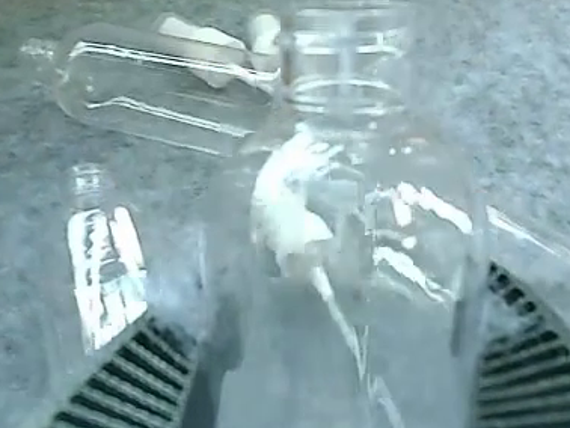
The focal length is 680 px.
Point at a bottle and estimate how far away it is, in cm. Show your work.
Location: (195, 94)
Opposite edges: (23, 55), (266, 109)
Apparent size = √((266 - 23)² + (109 - 55)²) = 249 px
True size ≈ 11.6 cm
Distance = focal length × true size / apparent size = 680 × 11.6 / 249 = 31.7 cm
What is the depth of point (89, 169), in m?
0.26
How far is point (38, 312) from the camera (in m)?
0.22
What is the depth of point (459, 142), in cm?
27.6
